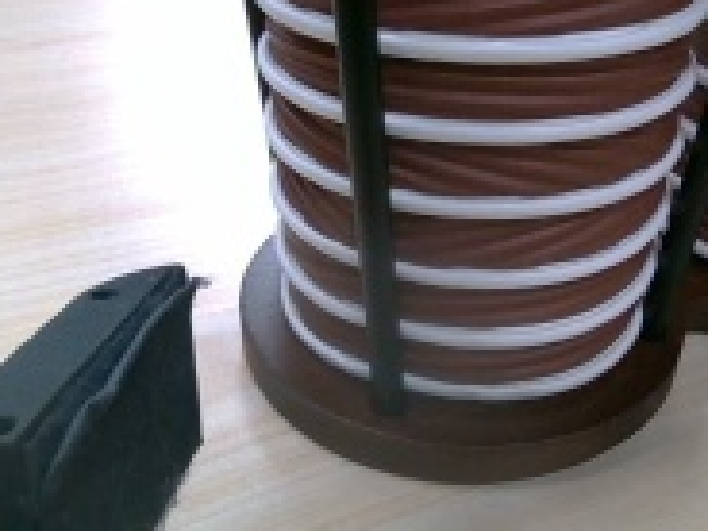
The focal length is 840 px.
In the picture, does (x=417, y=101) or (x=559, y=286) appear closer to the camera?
(x=417, y=101)

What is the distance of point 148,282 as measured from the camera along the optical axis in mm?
94

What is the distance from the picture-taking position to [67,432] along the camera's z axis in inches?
2.84

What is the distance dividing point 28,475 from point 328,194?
98mm

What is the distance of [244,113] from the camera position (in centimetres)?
32.0

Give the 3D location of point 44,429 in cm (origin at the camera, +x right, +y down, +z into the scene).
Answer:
(-2.5, 1.3, 7.0)

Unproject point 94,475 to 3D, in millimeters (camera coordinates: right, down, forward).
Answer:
(-23, 18, 76)

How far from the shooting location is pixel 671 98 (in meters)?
0.145

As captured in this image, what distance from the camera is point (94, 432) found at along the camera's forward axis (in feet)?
0.246

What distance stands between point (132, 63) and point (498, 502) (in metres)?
0.267

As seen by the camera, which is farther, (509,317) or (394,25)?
(509,317)

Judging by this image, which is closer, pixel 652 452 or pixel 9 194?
pixel 652 452

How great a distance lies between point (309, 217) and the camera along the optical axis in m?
0.164

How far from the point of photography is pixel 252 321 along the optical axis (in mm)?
194

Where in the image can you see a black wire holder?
(459, 421)

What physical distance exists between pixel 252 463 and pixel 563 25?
10.5 centimetres

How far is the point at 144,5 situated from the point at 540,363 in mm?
337

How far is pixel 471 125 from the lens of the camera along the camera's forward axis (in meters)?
0.135
